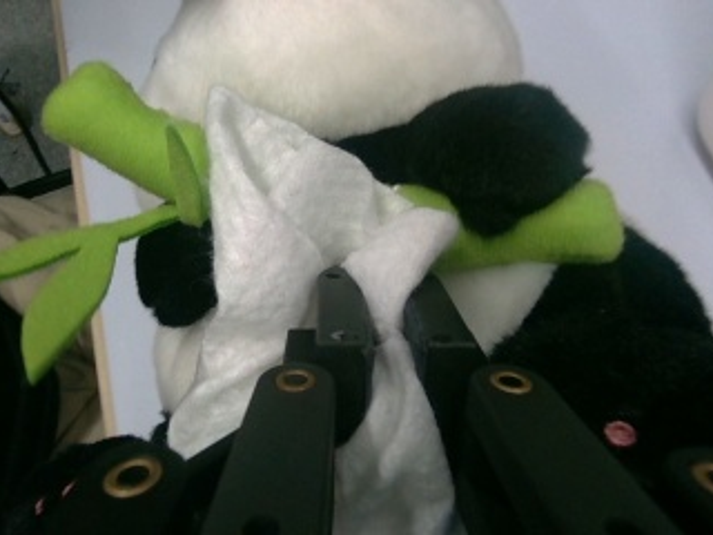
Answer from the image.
Q: Judging by depth only, is point <353, 426> nearer to the viewer than point <636, 92>? (yes/no)
A: yes
Q: Order point <114, 43> and point <215, 168> by distance to the camera: which is closest? Reply in plain English.
A: It's point <215, 168>.
Q: For this image, is point <134, 141> less than 50 millimeters away from the camera? (yes/no)
A: no
Q: Could you tell me how far apart point <215, 168> and point <266, 99> really are? Reply in plain English.
A: Close to 28 millimeters.
Q: Compute the depth of point <266, 99> in camera coordinates. Reply in plain English.
A: Roughly 120 millimeters from the viewpoint.
Q: In this picture, how far from the camera is point <542, 54>? Reply in plain English.
A: It's 256 millimeters away.
Q: How far are point <134, 141> and point <114, 43> from each other? Reply in plain English.
A: Just about 207 millimeters.
Q: Can you measure point <353, 426> to point <542, 54>? Reply in plain English.
A: My estimate is 244 millimeters.
